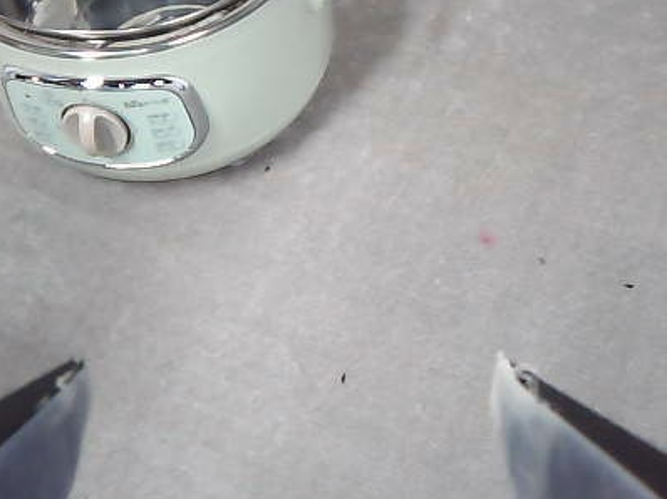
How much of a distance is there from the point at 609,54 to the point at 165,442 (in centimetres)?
41.7

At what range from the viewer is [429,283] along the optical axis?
1.571 feet

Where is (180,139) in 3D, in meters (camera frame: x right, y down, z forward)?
(-0.093, -0.067, 0.455)

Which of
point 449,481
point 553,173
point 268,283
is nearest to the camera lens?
point 449,481

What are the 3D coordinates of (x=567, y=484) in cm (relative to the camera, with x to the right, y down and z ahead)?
(3.3, 3.3, 10.8)

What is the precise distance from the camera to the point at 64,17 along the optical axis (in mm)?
542

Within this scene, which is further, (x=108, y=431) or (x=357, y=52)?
(x=357, y=52)

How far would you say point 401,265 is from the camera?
1.593 feet

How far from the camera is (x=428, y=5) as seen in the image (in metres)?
0.600

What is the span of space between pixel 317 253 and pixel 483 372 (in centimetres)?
12.8

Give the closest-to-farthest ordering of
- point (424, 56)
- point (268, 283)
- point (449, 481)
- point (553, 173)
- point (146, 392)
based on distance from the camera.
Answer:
1. point (449, 481)
2. point (146, 392)
3. point (268, 283)
4. point (553, 173)
5. point (424, 56)

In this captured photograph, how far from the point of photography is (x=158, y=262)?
1.615 ft

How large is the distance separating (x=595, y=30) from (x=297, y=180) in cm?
25.9

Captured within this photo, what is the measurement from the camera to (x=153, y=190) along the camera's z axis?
521 mm

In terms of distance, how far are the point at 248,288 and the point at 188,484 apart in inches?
4.89

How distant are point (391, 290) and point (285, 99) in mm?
142

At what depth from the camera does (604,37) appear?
57.6 cm

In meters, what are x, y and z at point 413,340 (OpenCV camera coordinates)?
(0.048, 0.055, 0.460)

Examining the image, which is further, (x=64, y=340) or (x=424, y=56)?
(x=424, y=56)

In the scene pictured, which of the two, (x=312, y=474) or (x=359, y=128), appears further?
(x=359, y=128)

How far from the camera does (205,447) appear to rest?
0.431 m

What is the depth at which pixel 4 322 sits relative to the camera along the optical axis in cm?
47.3

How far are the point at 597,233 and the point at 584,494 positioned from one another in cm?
41.4
